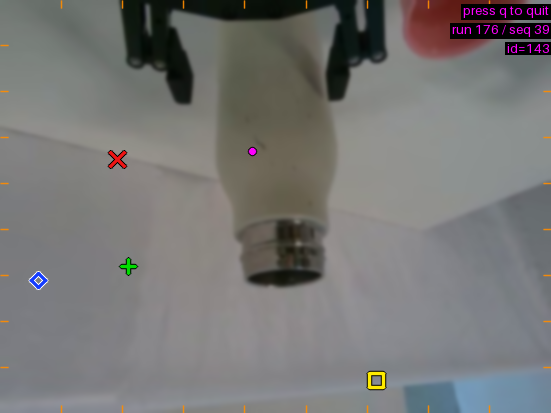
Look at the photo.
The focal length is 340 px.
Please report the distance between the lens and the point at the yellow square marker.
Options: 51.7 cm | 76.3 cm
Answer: 51.7 cm
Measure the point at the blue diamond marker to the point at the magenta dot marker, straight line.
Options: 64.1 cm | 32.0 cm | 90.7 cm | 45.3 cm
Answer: 32.0 cm
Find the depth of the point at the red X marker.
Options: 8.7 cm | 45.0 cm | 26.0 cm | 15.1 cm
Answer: 45.0 cm
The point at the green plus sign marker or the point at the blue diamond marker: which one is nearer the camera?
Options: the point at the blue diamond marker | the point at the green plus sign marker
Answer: the point at the blue diamond marker
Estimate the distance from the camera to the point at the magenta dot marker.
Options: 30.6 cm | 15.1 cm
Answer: 15.1 cm
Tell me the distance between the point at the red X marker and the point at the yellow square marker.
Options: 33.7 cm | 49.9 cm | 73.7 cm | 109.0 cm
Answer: 49.9 cm
